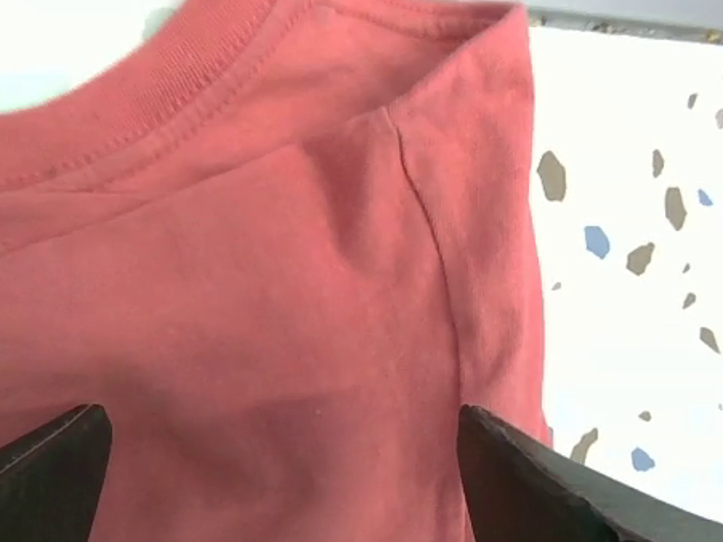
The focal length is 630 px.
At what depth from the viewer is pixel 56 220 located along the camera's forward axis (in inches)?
5.69

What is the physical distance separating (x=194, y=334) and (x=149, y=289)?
0.054 feet

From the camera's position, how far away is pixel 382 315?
0.182 m

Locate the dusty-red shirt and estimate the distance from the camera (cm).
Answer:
[273,324], 17.4 cm

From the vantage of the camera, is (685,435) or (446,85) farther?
(685,435)

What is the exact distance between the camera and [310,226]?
17.7 centimetres

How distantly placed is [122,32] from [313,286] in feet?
0.277

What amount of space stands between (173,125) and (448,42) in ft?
0.305

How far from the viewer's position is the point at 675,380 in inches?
10.60

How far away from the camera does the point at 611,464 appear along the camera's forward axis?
0.248 metres

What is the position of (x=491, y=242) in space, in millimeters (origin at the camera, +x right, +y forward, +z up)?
(37, 185, 8)

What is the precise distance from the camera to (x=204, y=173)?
16.5cm

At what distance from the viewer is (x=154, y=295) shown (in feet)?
0.519

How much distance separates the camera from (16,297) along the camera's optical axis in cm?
14.1

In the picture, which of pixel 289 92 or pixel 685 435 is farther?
pixel 685 435

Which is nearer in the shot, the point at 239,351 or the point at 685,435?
the point at 239,351

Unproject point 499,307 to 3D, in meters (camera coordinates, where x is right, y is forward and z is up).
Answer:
(0.040, 0.187, -0.011)

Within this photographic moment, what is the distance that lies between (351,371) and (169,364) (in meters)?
0.053
